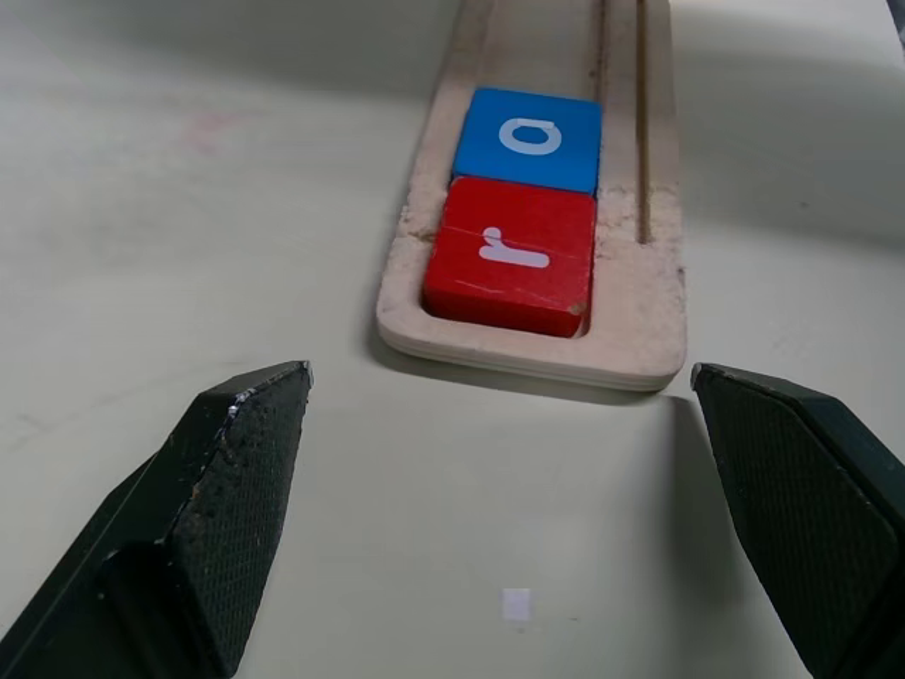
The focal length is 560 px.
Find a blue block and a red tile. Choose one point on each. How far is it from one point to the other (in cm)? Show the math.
Blue block: at (523, 137), depth ≈ 12.9 cm
Red tile: at (511, 260), depth ≈ 11.1 cm
Difference in the image plane ≈ 3.2 cm
Depth difference = 12.9 - 11.1 = 1.8 cm
Distance = √(difference in the image plane² + depth difference²) = √(3.2² + 1.8²) = 3.7 cm
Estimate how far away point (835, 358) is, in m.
0.113
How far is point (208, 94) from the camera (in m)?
0.150
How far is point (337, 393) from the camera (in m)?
0.106
